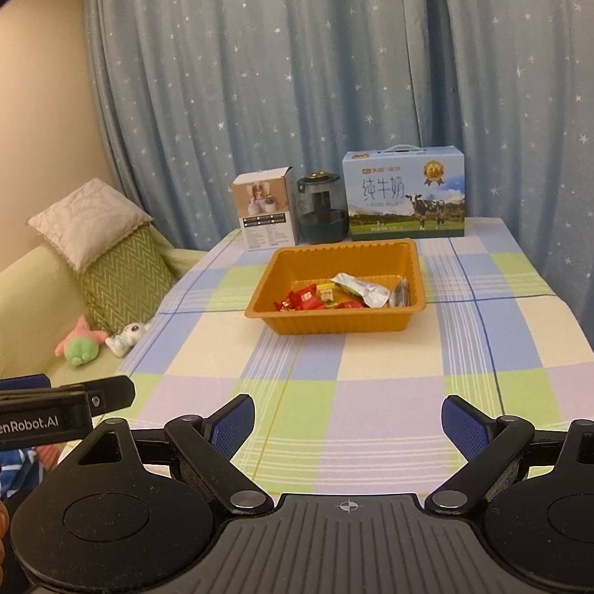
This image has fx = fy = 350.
Compared with the green zigzag cushion @ [128, 282], the orange plastic tray @ [386, 262] sits to the right in the photo.
toward the orange plastic tray @ [386, 262], the camera-relative depth direction for the green zigzag cushion @ [128, 282]: closer
